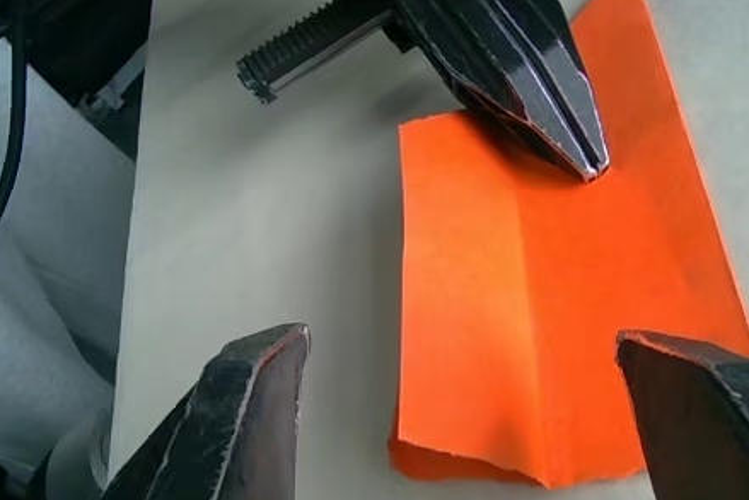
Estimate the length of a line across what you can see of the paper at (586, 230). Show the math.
Physical size: about 7.1 cm
Edge pixels: (404, 288), (704, 193)
Size in pixels = sqrt((704 - 404)^2 + (288 - 193)^2) = 315 px
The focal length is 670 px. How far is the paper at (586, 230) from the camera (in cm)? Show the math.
Distance = focal length * physical size / size in pixels = 670 * 7.1 / 315 = 15.1 cm
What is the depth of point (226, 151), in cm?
24.9
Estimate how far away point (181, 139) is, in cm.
27.0
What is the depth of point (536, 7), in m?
0.159
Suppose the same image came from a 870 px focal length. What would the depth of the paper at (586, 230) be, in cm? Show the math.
Distance = focal length * physical size / size in pixels = 870 * 7.1 / 315 = 19.6 cm
